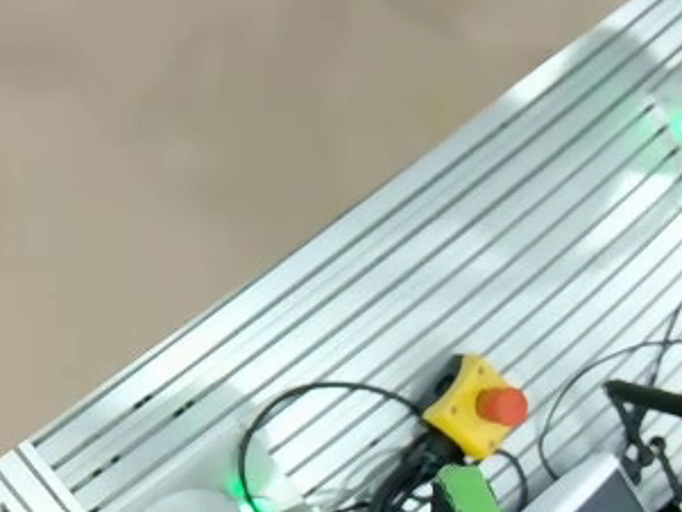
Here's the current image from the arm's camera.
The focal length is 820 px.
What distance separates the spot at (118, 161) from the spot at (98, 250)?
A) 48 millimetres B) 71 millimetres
B)

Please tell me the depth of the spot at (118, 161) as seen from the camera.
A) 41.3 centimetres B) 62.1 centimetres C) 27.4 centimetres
B)

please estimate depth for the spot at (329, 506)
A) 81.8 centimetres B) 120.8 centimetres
A)

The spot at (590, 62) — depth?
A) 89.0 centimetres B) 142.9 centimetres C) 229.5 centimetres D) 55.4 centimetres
A)

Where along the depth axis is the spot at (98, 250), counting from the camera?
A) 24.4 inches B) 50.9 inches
A)

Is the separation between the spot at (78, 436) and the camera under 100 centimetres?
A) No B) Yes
B)

